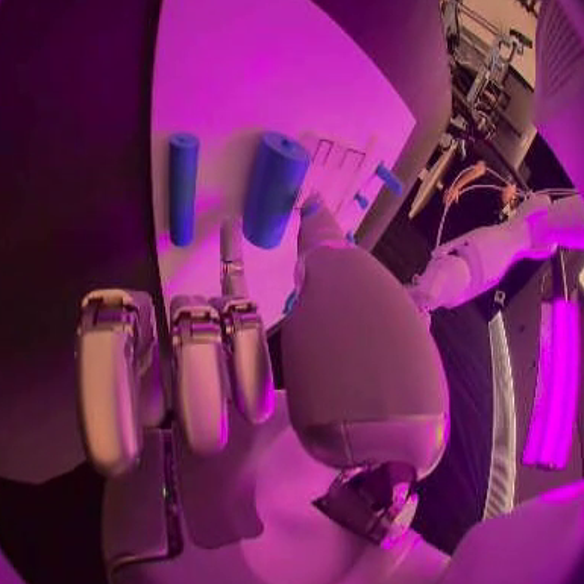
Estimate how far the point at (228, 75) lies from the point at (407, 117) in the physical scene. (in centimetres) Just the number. 29.0
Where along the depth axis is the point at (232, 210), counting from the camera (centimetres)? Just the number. 13.6
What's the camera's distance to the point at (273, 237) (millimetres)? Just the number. 144
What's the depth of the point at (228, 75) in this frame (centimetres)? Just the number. 7.2
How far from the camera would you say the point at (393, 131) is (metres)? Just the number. 0.231
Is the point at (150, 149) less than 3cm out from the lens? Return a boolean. false
